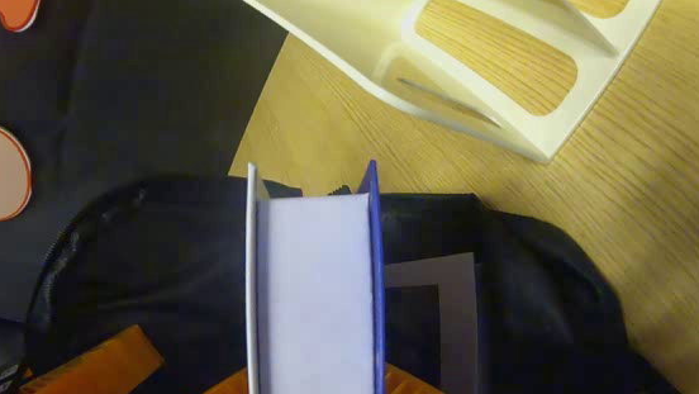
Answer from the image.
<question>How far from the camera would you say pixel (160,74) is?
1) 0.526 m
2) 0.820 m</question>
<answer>1)</answer>
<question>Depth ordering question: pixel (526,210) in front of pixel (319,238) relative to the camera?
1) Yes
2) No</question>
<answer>2)</answer>
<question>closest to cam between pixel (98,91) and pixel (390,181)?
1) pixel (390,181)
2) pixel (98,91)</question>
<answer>1)</answer>
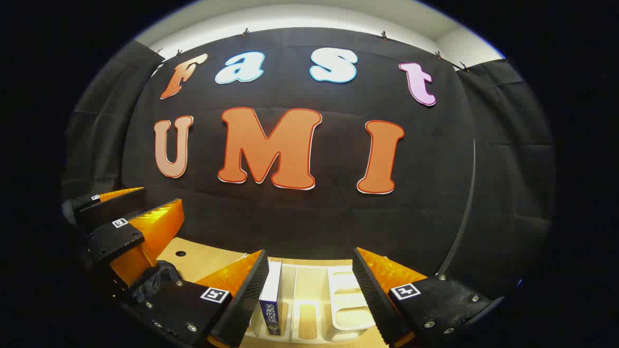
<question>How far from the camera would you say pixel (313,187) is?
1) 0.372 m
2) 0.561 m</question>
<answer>2)</answer>
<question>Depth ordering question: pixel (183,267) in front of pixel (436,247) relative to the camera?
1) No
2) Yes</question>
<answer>2)</answer>
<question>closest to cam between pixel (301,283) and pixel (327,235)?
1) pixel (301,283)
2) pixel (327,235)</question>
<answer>1)</answer>
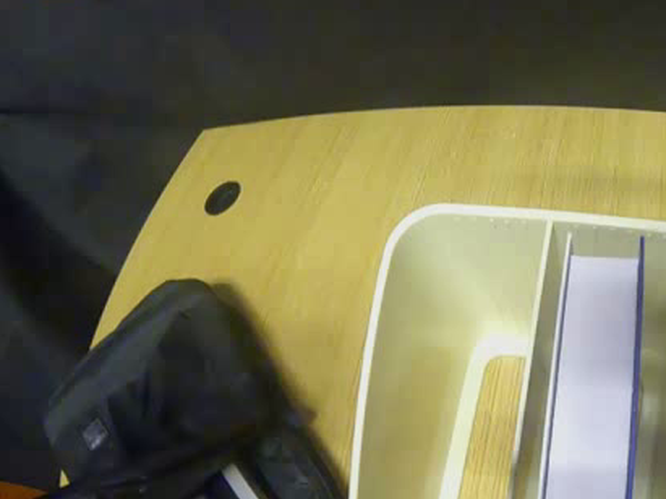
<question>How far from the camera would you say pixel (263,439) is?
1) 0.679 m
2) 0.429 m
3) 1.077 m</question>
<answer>2)</answer>
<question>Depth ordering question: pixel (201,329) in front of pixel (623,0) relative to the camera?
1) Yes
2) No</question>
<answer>2)</answer>
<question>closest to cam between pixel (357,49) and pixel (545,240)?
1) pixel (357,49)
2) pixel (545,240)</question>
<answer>2)</answer>
